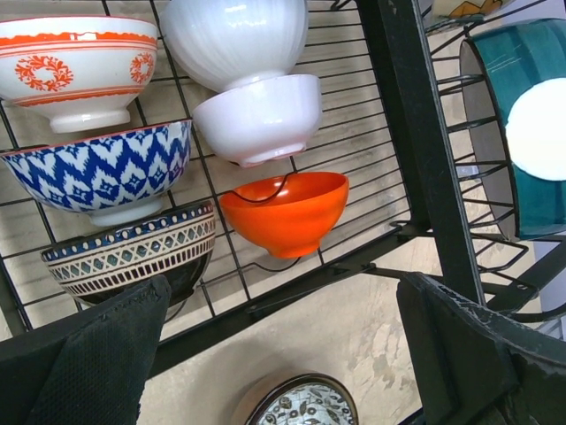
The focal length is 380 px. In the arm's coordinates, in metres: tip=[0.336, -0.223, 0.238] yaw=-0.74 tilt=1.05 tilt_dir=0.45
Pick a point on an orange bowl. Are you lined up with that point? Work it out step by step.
Orange bowl: at (284, 223)
Spot straight below the gripper: (195, 269)
Error right in the image ≈ 0.066 m
Error up in the image ≈ 0.033 m
Image right, in the arm's axes = (cos(yaw), sin(yaw)) = (cos(-0.74), sin(-0.74)) = (0.738, -0.674)
Image up, in the arm's axes = (-sin(yaw), cos(yaw)) = (0.674, 0.738)
Move = error right × image right + error up × image up = 0.066 × (0.738, -0.674) + 0.033 × (0.674, 0.738) = (0.071, -0.020) m
Target = tip + move = (0.336, -0.223) + (0.071, -0.020) = (0.407, -0.243) m
Length of the move = √(0.071² + (-0.020)²) = 0.074 m
Lined up (within 0.02 m)? 0.074 ≥ 0.02, so no
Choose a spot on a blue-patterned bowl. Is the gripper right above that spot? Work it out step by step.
Blue-patterned bowl: at (102, 176)
Spot straight below the gripper: (195, 269)
Error right in the image ≈ -0.059 m
Error up in the image ≈ 0.053 m
Image right, in the arm's axes = (cos(yaw), sin(yaw)) = (cos(-0.74), sin(-0.74)) = (0.738, -0.674)
Image up, in the arm's axes = (-sin(yaw), cos(yaw)) = (0.674, 0.738)
Move = error right × image right + error up × image up = -0.059 × (0.738, -0.674) + 0.053 × (0.674, 0.738) = (-0.008, 0.079) m
Target = tip + move = (0.336, -0.223) + (-0.008, 0.079) = (0.328, -0.144) m
Length of the move = √((-0.008)² + 0.079²) = 0.079 m
Lined up (within 0.02 m)? 0.079 ≥ 0.02, so no
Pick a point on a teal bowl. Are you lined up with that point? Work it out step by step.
Teal bowl: at (531, 52)
Spot straight below the gripper: (195, 269)
Error right in the image ≈ 0.085 m
Error up in the image ≈ 0.094 m
Image right, in the arm's axes = (cos(yaw), sin(yaw)) = (cos(-0.74), sin(-0.74)) = (0.738, -0.674)
Image up, in the arm's axes = (-sin(yaw), cos(yaw)) = (0.674, 0.738)
Move = error right × image right + error up × image up = 0.085 × (0.738, -0.674) + 0.094 × (0.674, 0.738) = (0.126, 0.012) m
Target = tip + move = (0.336, -0.223) + (0.126, 0.012) = (0.462, -0.211) m
Length of the move = √(0.126² + 0.012²) = 0.127 m
Lined up (within 0.02 m)? 0.127 ≥ 0.02, so no
